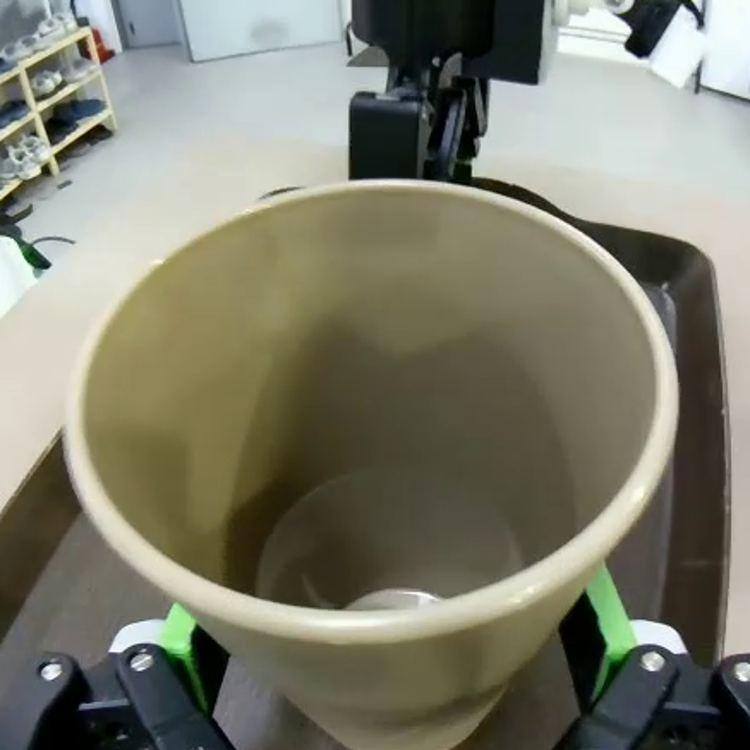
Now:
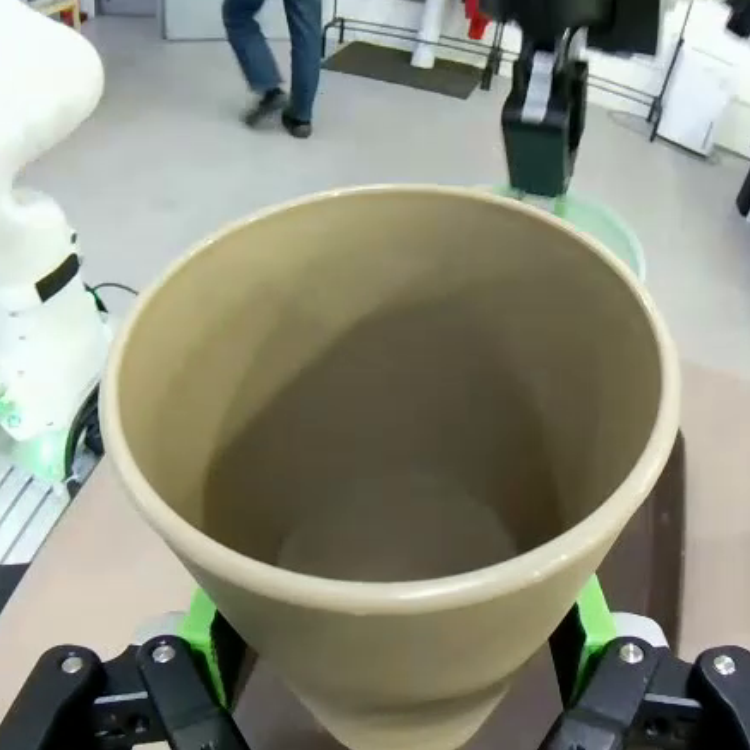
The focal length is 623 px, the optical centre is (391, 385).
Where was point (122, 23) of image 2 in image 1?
[149, 53]
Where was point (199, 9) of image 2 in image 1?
[221, 27]
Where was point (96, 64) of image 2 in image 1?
out of view
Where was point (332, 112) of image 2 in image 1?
hidden
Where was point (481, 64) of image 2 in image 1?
hidden
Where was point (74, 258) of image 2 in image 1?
out of view
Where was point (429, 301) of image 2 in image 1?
moved
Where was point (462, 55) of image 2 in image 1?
hidden
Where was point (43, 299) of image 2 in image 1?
out of view
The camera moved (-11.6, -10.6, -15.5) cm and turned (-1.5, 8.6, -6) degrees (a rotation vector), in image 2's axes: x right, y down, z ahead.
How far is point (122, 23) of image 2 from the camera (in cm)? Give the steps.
Match in image 1: (149, 53)
Lens distortion: too large to triangulate
Estimated depth ~ 378.5 cm
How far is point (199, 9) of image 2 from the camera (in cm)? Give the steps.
Match in image 1: (221, 27)
Lens distortion: too large to triangulate
Estimated depth ~ 338.9 cm
